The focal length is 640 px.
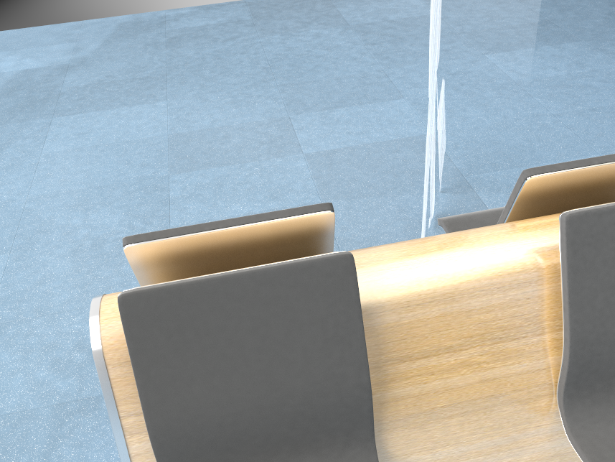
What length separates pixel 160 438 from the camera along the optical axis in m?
1.36

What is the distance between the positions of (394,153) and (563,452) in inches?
82.4

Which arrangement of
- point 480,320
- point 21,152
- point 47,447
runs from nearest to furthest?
point 480,320, point 47,447, point 21,152

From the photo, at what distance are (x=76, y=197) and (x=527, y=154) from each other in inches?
93.4

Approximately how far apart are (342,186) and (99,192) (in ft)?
4.18

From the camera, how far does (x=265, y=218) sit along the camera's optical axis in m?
1.47

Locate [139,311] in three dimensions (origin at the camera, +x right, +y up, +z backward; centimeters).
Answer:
(-34, -16, -129)

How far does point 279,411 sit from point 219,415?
0.13 metres

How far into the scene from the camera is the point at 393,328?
1.45 m

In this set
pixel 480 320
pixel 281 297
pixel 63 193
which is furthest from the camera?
pixel 63 193

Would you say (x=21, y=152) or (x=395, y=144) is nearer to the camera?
(x=395, y=144)

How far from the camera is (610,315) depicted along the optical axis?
1445mm

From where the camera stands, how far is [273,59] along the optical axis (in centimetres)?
470

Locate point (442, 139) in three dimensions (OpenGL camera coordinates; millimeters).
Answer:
(621, 419, -2926)

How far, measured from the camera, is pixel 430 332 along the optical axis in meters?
1.47

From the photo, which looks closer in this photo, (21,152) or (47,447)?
(47,447)

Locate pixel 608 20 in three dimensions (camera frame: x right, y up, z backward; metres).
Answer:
(2.29, 1.60, -4.84)

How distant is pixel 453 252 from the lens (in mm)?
1477

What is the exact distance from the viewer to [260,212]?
10.1 feet

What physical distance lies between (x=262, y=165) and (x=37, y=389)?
165 centimetres

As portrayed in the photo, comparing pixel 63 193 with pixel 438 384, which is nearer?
pixel 438 384

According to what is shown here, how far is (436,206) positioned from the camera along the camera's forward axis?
3.01m

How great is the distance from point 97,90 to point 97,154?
967 millimetres
